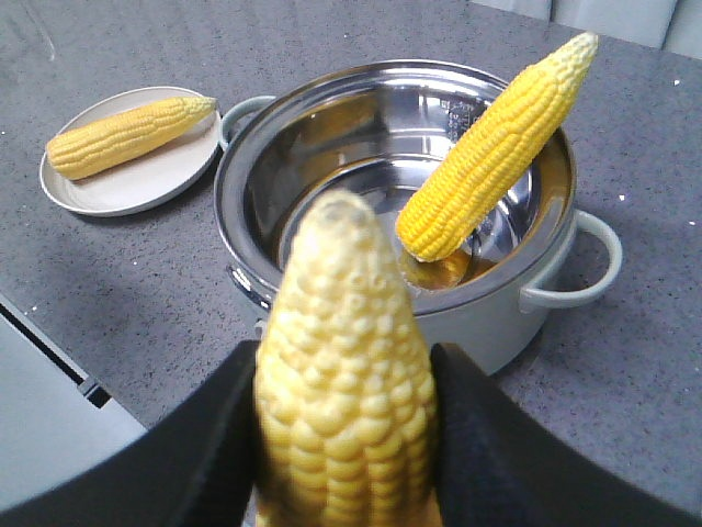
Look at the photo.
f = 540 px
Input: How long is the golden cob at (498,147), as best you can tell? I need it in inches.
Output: Roughly 7.0 inches
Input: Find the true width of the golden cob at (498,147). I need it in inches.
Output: Roughly 1.7 inches
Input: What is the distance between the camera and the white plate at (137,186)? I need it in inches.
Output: Roughly 22.4 inches
